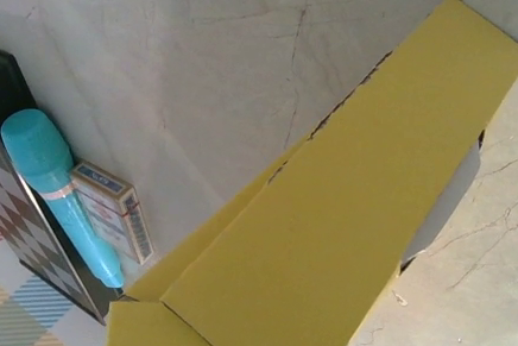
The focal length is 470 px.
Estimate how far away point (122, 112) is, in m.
0.304
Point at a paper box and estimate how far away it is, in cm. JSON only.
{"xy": [231, 333], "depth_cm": 8.0}
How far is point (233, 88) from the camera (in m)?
0.225
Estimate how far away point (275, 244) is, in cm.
8.9
